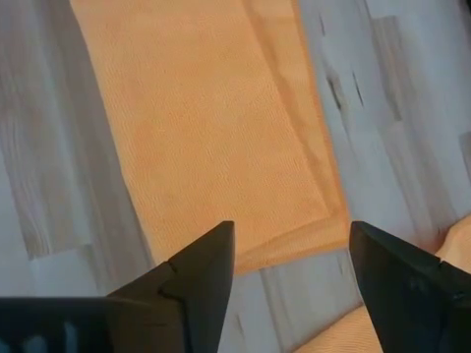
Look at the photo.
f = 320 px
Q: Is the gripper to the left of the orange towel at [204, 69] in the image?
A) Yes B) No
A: B) No
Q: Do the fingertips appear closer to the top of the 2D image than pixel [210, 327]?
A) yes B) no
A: A) yes
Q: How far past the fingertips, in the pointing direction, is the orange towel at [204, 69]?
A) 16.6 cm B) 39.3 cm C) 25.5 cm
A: A) 16.6 cm
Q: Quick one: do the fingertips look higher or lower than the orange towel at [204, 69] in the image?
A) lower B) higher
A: A) lower
